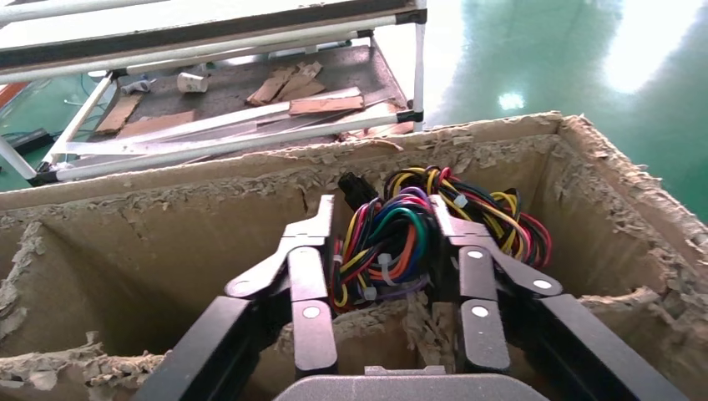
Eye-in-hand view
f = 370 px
Query: What's the extra depth of the metal rack at x=250, y=125 beyond point x=76, y=256, in mm? Don't guess: give "null" if it isn't shown.
Result: 956 mm
